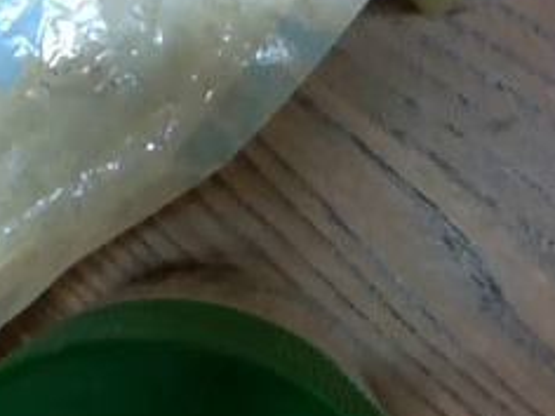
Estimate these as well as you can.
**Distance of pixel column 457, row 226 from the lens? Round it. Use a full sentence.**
The distance between the camera and pixel column 457, row 226 comes out to 16 centimetres.

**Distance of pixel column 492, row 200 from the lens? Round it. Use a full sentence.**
The distance between the camera and pixel column 492, row 200 comes out to 16 centimetres.

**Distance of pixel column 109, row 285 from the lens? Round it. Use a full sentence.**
The distance between the camera and pixel column 109, row 285 comes out to 16 centimetres.

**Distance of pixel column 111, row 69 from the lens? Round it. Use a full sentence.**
The distance between the camera and pixel column 111, row 69 comes out to 12 centimetres.

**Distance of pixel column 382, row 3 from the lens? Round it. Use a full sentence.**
The distance between the camera and pixel column 382, row 3 comes out to 16 centimetres.

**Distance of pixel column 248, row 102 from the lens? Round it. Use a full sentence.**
The distance between the camera and pixel column 248, row 102 comes out to 13 centimetres.

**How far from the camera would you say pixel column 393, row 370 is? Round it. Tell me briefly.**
The camera depth at pixel column 393, row 370 is 16 centimetres.

